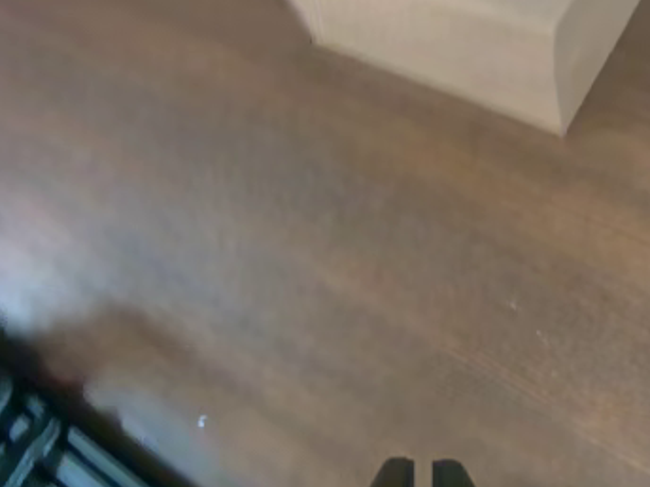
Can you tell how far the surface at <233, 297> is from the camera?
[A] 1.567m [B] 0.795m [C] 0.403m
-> C
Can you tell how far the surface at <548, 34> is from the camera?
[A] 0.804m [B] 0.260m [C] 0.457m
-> B
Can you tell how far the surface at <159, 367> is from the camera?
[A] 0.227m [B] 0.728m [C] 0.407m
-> C
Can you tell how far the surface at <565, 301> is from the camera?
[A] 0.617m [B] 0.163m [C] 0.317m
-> C
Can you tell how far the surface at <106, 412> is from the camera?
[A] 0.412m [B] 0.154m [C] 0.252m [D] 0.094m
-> A
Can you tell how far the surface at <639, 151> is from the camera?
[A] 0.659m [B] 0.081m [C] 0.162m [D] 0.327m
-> D
